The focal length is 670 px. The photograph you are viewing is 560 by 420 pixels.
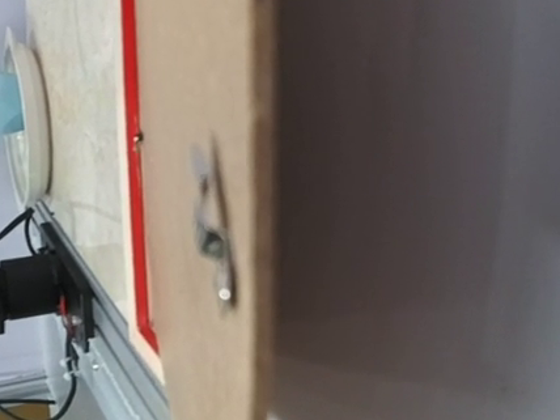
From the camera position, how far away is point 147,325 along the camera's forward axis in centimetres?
39.7

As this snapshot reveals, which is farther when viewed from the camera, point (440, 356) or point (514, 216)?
point (440, 356)

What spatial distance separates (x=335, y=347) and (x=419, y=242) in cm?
5.9

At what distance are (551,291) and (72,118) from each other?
0.500 m

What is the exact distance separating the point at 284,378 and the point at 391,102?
12.4 cm

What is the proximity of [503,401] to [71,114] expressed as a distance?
1.628 feet

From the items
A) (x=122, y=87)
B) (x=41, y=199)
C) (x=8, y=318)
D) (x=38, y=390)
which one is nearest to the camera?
(x=122, y=87)

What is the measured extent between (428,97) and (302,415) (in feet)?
0.445

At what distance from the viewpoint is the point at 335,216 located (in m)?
0.208

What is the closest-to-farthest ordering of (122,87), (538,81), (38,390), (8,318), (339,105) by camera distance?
(538,81), (339,105), (122,87), (8,318), (38,390)

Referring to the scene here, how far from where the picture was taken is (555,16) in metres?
0.127

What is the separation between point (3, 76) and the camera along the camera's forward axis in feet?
2.279

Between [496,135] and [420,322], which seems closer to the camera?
[496,135]

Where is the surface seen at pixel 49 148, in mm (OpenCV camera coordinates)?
(-242, -64, 672)

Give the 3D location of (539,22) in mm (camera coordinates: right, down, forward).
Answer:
(54, -38, 131)

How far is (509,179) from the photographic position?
145 mm

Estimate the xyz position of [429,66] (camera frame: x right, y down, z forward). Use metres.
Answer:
(0.037, -0.035, 0.161)

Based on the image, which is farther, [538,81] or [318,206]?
[318,206]

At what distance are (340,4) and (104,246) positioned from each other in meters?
0.377

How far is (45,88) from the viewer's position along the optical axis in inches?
26.29

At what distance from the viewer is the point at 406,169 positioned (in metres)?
0.176

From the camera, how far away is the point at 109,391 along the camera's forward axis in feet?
1.828

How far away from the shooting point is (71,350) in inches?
26.56
